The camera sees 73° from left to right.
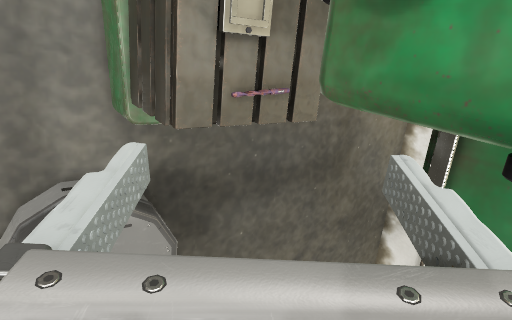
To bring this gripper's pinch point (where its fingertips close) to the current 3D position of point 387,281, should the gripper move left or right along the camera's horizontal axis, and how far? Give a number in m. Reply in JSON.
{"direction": "right", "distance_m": 0.022}

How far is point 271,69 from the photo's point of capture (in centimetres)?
83.1

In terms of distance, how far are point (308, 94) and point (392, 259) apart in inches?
73.29

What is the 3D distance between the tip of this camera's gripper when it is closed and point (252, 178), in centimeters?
146.2

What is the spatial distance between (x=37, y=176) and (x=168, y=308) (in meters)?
1.26

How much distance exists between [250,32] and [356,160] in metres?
1.43

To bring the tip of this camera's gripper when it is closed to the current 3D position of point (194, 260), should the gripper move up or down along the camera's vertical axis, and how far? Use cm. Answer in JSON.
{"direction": "down", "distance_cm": 1.8}

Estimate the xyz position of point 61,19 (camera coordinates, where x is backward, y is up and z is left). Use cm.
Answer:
(-102.8, 41.4, 57.3)

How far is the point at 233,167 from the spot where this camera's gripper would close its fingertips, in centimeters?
138.3

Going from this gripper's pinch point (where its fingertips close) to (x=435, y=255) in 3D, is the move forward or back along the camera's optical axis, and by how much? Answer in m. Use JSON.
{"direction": "back", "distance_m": 0.047}

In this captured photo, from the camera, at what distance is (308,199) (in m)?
1.89

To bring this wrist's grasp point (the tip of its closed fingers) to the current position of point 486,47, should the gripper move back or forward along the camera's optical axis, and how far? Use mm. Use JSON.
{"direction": "forward", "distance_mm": 129}

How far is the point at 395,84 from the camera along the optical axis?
1.202ft

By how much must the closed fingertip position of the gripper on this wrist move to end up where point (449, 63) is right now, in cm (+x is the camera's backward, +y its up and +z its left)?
(-15.5, 9.2, -17.1)

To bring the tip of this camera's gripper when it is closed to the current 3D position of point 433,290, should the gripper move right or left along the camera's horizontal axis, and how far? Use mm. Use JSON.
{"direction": "right", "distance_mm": 30}

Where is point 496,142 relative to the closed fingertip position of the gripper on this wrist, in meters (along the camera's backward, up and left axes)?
(-0.147, 0.019, -0.209)

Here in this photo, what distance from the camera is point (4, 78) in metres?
1.00

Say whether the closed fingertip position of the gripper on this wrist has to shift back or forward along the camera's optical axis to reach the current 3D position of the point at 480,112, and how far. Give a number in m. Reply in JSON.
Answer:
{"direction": "forward", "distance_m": 0.138}

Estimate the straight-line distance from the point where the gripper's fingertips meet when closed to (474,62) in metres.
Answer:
0.24

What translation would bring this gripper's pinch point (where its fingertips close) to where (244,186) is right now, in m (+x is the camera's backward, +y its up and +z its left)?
(-1.448, -0.119, 0.059)
